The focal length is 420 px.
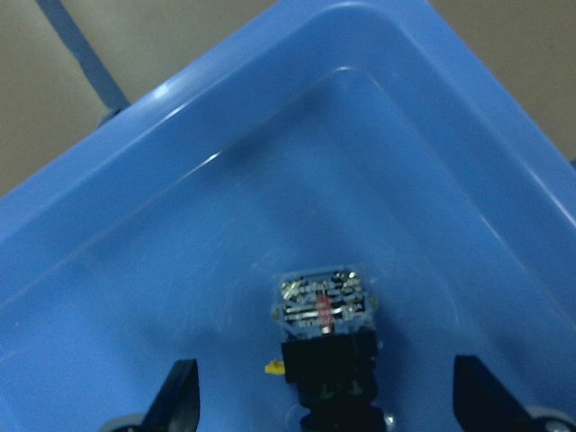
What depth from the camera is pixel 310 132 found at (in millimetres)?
177

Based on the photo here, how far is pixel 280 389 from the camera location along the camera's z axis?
168mm

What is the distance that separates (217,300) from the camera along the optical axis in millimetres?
173

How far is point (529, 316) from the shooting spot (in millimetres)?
165

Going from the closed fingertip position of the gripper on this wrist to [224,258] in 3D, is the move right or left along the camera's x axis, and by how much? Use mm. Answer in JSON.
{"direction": "left", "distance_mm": 40}

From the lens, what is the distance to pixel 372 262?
16.9cm

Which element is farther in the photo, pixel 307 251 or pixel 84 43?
pixel 84 43

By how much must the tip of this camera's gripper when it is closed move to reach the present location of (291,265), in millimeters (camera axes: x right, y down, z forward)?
(-12, -38, 11)

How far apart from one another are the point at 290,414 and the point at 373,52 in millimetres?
153

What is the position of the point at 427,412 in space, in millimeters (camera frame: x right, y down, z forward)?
(53, 76, 162)

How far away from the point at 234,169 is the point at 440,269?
9.5 cm

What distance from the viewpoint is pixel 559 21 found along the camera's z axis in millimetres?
184

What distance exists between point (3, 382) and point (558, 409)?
0.730 ft

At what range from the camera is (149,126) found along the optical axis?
0.16 m

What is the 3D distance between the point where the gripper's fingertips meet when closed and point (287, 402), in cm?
2.2

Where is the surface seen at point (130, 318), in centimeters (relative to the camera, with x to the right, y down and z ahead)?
(-6.6, 4.1, 17.2)

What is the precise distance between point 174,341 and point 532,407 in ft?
0.46

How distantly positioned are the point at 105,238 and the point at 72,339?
0.142ft

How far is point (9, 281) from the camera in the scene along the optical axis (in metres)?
0.17

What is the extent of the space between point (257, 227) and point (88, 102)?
0.320 feet

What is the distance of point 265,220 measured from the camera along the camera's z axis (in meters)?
0.17

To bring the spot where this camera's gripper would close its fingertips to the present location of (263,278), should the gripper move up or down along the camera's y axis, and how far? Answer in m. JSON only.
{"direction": "up", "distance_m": 0.032}

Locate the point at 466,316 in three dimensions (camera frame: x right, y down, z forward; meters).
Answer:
(0.070, 0.039, 0.166)
